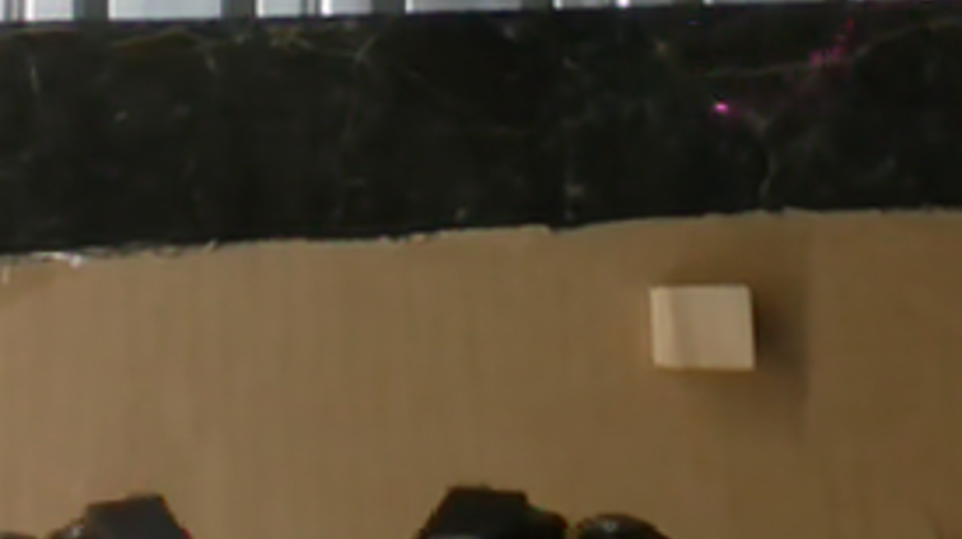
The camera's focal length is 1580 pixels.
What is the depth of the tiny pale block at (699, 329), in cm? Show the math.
Actual size ~ 2.4 cm
Edge pixels: (652, 329), (753, 329)
Apparent size = 753 - 652 = 101 px
Depth = focal length * actual size / apparent size = 1580 * 2.4 / 101 = 37.5 cm
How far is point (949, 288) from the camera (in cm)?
40.4
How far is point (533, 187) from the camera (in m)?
0.41
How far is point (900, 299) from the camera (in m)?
0.40
